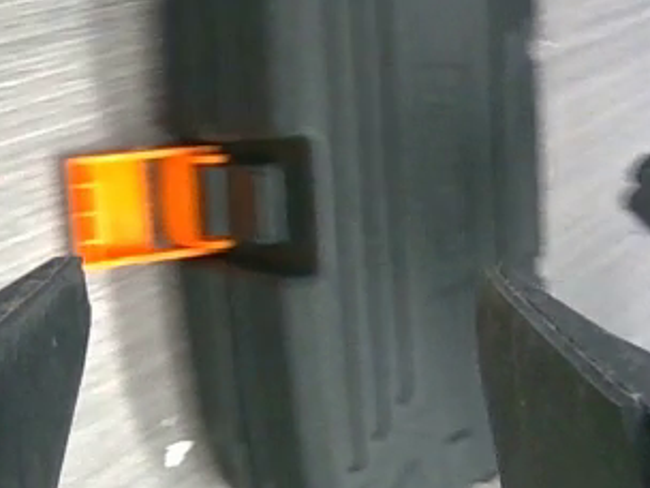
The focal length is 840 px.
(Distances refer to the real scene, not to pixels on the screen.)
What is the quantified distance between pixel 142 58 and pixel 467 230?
0.129 m

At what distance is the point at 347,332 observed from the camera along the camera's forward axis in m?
0.265

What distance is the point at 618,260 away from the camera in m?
0.527

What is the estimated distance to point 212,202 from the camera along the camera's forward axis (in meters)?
0.268

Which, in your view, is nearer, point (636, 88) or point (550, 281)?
point (550, 281)

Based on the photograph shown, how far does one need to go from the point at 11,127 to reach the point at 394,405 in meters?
0.152

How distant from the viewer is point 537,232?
0.334m

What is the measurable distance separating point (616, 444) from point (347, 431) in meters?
0.186

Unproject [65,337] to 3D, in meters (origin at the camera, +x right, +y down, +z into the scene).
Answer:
(-0.042, 0.015, 0.134)

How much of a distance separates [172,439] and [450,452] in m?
0.100

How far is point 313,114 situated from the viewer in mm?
248

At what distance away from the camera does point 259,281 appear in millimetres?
262

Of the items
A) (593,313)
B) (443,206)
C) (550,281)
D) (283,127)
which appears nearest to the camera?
(283,127)

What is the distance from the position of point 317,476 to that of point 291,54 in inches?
5.15

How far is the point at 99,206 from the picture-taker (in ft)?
0.876

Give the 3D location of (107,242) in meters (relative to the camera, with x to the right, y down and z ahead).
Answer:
(-0.070, 0.000, 0.270)

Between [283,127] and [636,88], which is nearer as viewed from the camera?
[283,127]

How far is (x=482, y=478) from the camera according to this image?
12.75 inches

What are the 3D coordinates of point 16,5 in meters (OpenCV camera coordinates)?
(-0.094, -0.072, 0.246)

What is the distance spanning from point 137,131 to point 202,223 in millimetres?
41

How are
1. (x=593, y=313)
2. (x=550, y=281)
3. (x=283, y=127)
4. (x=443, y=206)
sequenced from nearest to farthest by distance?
(x=283, y=127)
(x=443, y=206)
(x=550, y=281)
(x=593, y=313)

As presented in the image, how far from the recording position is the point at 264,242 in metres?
0.261

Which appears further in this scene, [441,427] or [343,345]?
[441,427]
